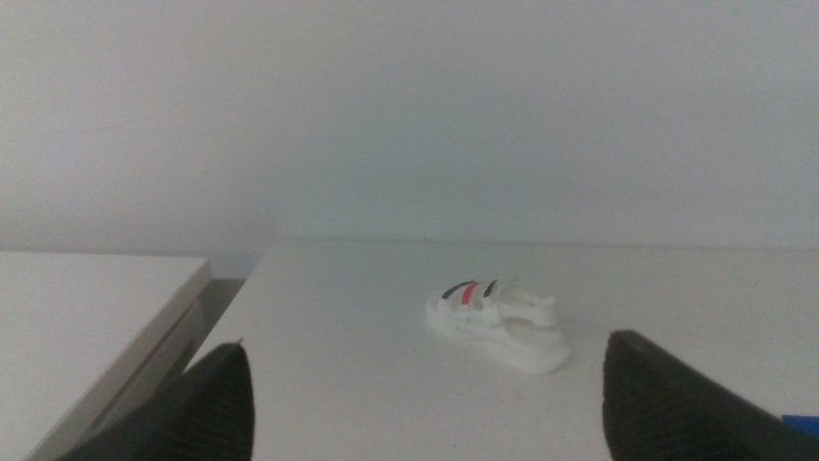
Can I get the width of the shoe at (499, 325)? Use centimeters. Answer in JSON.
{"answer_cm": 6.3}
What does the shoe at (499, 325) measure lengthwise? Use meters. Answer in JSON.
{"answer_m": 0.118}
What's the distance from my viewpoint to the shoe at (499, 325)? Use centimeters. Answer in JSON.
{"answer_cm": 47.4}
